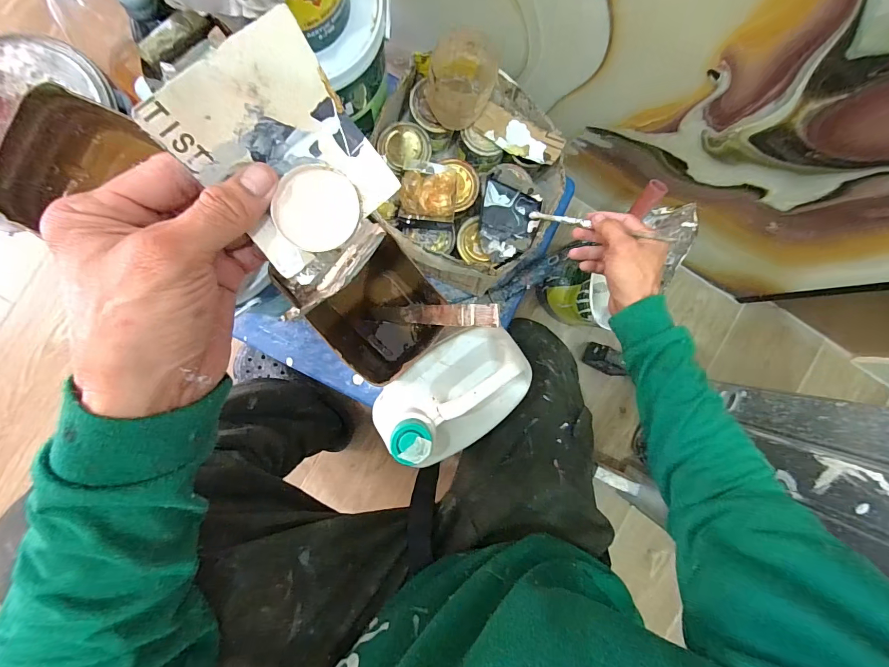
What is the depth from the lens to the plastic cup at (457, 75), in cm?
46.3
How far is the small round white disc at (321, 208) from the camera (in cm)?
18.5
